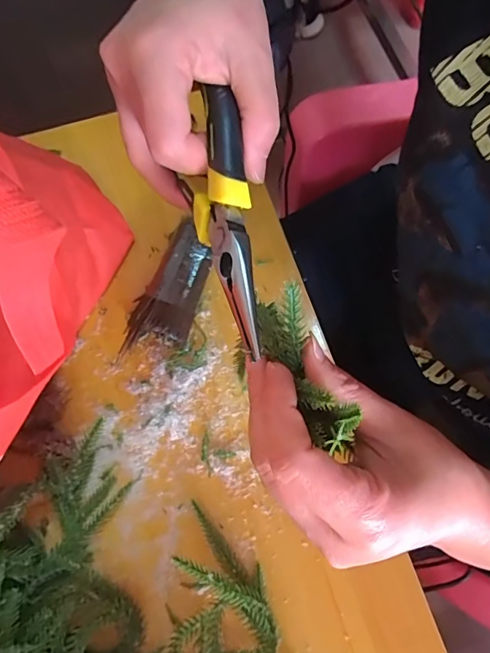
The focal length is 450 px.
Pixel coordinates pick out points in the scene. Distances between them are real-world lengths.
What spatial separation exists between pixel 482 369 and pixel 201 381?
0.656 ft

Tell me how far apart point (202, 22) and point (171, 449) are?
0.27 metres

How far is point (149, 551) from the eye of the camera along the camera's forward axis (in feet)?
1.04

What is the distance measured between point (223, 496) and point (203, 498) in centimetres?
1.4

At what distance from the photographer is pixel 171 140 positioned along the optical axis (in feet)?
0.61

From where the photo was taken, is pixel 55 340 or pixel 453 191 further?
pixel 55 340

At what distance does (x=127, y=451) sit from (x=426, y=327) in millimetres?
228

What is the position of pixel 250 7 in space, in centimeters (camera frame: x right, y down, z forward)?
(0.3, -14.0, 19.6)

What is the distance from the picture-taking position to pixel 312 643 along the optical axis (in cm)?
29.4

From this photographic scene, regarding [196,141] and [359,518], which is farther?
[196,141]

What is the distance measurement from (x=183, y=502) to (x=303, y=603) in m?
0.10

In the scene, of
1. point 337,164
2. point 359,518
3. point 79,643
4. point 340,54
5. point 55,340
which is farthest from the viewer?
point 340,54

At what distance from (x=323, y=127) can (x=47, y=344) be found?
0.33 m

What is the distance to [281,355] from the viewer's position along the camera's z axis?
0.19 metres

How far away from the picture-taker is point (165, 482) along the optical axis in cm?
33.0

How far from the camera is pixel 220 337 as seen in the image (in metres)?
0.36

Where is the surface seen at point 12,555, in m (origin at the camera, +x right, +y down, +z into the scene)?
(-0.145, 0.143, 0.289)

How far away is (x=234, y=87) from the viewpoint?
198 mm

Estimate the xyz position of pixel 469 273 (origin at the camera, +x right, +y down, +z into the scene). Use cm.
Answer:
(11.1, -2.6, 21.6)

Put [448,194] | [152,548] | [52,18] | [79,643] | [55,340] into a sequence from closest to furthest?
[448,194] < [55,340] < [79,643] < [152,548] < [52,18]

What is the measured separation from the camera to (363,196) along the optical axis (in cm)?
47.4

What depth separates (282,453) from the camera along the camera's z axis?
15.7 cm

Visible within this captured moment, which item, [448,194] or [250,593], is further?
[250,593]
